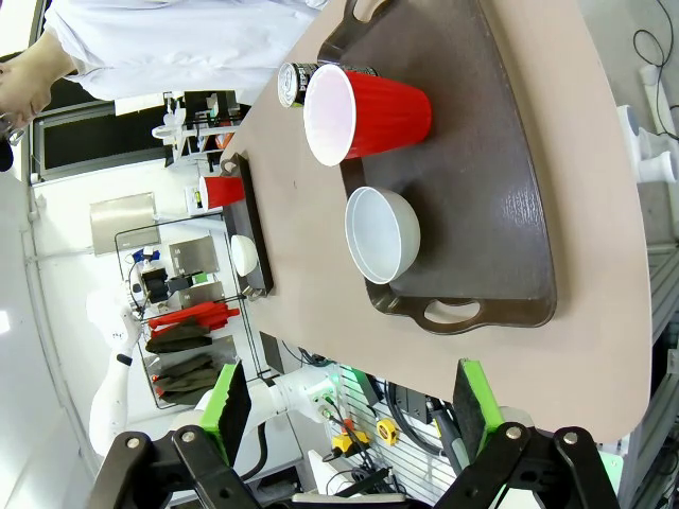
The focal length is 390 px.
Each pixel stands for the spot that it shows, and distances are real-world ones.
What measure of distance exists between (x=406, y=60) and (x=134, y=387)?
4.821m

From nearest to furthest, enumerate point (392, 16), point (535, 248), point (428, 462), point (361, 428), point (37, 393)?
point (535, 248) < point (392, 16) < point (428, 462) < point (361, 428) < point (37, 393)

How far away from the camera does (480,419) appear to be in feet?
0.351

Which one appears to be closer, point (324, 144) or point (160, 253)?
point (324, 144)

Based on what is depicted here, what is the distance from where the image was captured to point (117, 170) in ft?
13.837

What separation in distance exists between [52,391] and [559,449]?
4.870m

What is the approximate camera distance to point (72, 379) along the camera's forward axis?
145.92 inches

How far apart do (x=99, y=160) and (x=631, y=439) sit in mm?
5383

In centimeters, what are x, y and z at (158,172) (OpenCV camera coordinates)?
(-238.7, -116.2, 445.7)

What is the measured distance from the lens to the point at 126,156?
430.2cm

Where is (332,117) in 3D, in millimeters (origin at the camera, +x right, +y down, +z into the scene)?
(-13, -151, 381)

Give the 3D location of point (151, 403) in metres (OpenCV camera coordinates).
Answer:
(-2.369, 1.719, 4.092)

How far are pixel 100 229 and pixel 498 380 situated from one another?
4889 millimetres

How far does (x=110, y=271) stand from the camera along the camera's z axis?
4086mm

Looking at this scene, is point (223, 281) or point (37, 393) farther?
point (223, 281)

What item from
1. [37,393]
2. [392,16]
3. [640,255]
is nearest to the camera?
[640,255]

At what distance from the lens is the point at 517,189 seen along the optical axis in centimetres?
31.6

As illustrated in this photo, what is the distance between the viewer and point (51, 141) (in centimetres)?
382.6

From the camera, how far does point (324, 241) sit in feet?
2.195

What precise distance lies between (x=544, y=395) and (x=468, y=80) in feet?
1.036

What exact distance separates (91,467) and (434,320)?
5.086 m

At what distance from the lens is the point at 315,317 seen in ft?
2.570
